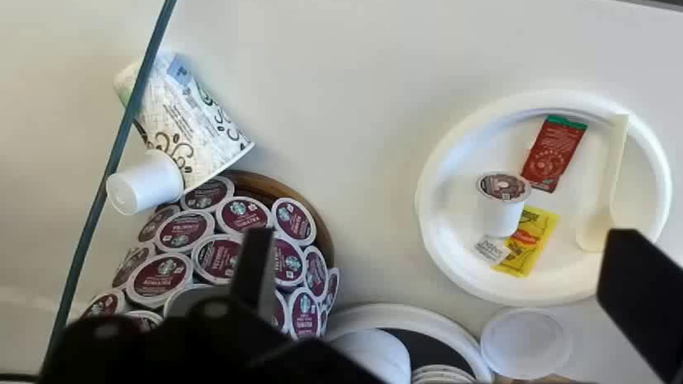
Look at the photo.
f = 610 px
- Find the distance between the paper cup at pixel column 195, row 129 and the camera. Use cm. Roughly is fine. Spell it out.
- Fifty-one centimetres
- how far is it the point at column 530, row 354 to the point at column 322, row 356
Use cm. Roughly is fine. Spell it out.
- Sixty-two centimetres
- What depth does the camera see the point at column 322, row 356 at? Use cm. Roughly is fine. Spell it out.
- Nine centimetres
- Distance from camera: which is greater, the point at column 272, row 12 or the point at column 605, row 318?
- The point at column 605, row 318
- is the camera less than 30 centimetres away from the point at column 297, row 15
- No
